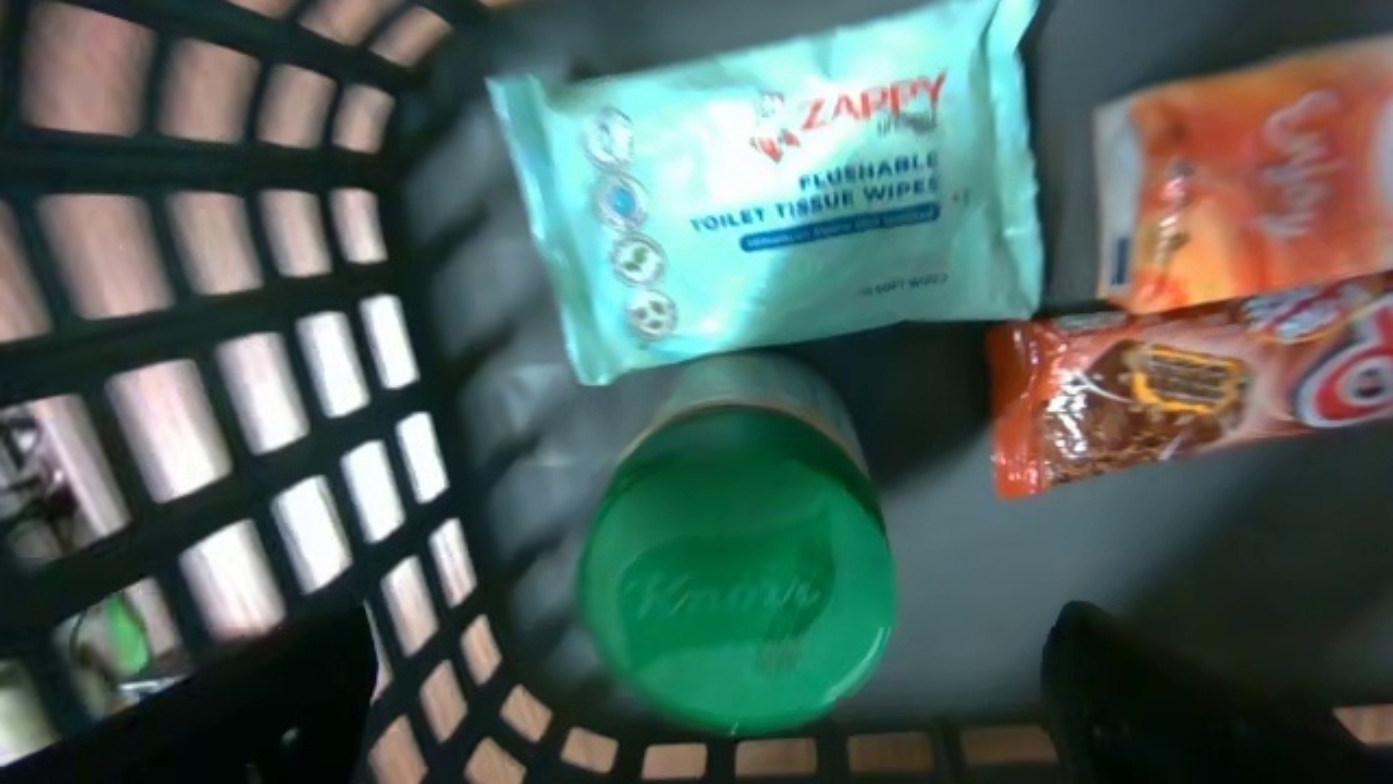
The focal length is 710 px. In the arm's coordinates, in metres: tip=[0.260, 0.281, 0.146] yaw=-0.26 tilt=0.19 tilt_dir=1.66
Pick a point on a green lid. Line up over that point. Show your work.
Green lid: at (738, 576)
Where the gripper would land: (712, 502)
Gap right in the picture ≈ 0.005 m
Gap up in the picture ≈ -0.016 m
Picture right, in the arm's axes = (cos(yaw), sin(yaw)) = (cos(-0.26), sin(-0.26)) = (0.966, -0.257)
Picture up, in the arm's axes = (-sin(yaw), cos(yaw)) = (0.257, 0.966)
Move = gap right · picture right + gap up · picture up = 0.005 · (0.966, -0.257) + (-0.016) · (0.257, 0.966) = (0.001, -0.017) m
Target = tip + move = (0.260, 0.281) + (0.001, -0.017) = (0.261, 0.264) m
Length of the move = √(0.001² + (-0.017)²) = 0.017 m
Lined up to begin with (within 0.02 m)? 0.017 < 0.02, so yes
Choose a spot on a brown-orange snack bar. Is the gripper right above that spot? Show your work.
Brown-orange snack bar: at (1176, 393)
Where the gripper would land: (712, 502)
Gap right in the picture ≈ 0.121 m
Gap up in the picture ≈ 0.008 m
Picture right, in the arm's axes = (cos(yaw), sin(yaw)) = (cos(-0.26), sin(-0.26)) = (0.966, -0.257)
Picture up, in the arm's axes = (-sin(yaw), cos(yaw)) = (0.257, 0.966)
Move = gap right · picture right + gap up · picture up = 0.121 · (0.966, -0.257) + 0.008 · (0.257, 0.966) = (0.119, -0.023) m
Target = tip + move = (0.260, 0.281) + (0.119, -0.023) = (0.379, 0.258) m
Length of the move = √(0.119² + (-0.023)²) = 0.121 m
Lined up (within 0.02 m)? 0.121 ≥ 0.02, so no
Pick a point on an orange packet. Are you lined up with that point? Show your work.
Orange packet: at (1252, 184)
Where the gripper would land: (712, 502)
Gap right in the picture ≈ 0.120 m
Gap up in the picture ≈ 0.062 m
Picture right, in the arm's axes = (cos(yaw), sin(yaw)) = (cos(-0.26), sin(-0.26)) = (0.966, -0.257)
Picture up, in the arm's axes = (-sin(yaw), cos(yaw)) = (0.257, 0.966)
Move = gap right · picture right + gap up · picture up = 0.120 · (0.966, -0.257) + 0.062 · (0.257, 0.966) = (0.132, 0.029) m
Target = tip + move = (0.260, 0.281) + (0.132, 0.029) = (0.392, 0.310) m
Length of the move = √(0.132² + 0.029²) = 0.135 m
Lined up (within 0.02 m)? 0.135 ≥ 0.02, so no
